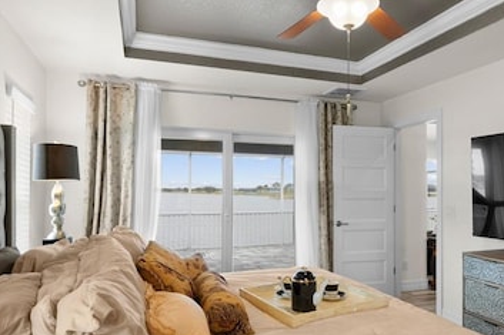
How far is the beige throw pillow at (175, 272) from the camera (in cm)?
209.8
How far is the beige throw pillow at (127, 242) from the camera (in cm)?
250.3
